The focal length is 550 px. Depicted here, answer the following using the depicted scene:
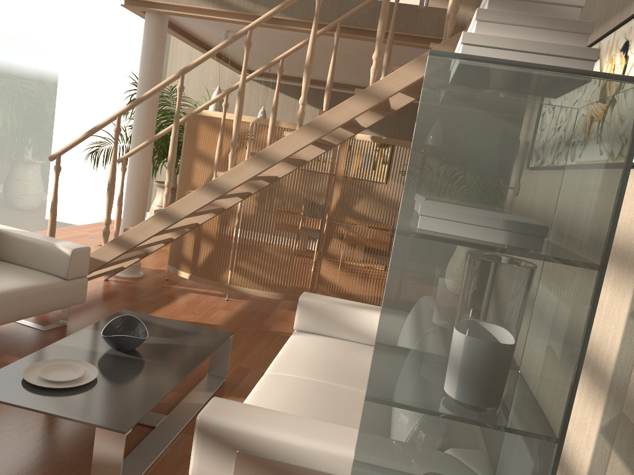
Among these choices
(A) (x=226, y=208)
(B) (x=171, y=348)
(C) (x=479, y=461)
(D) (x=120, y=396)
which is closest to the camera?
(C) (x=479, y=461)

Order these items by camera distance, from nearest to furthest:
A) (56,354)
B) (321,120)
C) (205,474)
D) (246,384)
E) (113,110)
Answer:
(205,474), (56,354), (246,384), (321,120), (113,110)

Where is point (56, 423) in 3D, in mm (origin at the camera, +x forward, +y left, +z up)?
(2526, 1198, -856)

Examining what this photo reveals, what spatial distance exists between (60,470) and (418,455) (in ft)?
5.80

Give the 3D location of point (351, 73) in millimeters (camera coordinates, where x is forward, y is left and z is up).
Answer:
(6853, -429, 2044)

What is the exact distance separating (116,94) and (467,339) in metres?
7.61

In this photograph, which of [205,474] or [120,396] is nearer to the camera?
[205,474]

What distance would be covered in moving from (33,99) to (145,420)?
4.70 metres

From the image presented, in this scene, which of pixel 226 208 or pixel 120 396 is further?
pixel 226 208

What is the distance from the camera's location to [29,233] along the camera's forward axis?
369 centimetres

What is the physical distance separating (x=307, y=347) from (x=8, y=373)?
4.55 feet

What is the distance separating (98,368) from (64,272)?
1.23 meters

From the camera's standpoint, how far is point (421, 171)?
96cm

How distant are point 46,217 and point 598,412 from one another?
6.53 metres

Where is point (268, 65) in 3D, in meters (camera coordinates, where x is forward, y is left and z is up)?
(4.48, 0.40, 1.41)

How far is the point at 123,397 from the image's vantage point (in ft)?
7.38

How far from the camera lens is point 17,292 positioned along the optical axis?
3.12 metres

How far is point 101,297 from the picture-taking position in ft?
14.5

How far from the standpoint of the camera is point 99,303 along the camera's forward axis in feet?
14.1

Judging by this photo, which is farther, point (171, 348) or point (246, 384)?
point (246, 384)

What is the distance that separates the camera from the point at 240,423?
1.64 metres

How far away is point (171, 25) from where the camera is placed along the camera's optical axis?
5579mm

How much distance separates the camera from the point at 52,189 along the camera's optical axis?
661 cm
